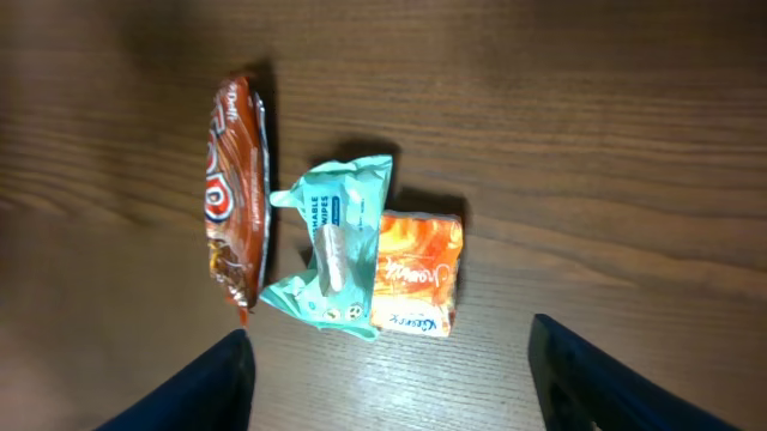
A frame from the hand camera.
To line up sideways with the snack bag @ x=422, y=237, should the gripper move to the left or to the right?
Right.
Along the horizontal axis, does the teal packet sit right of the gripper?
No.
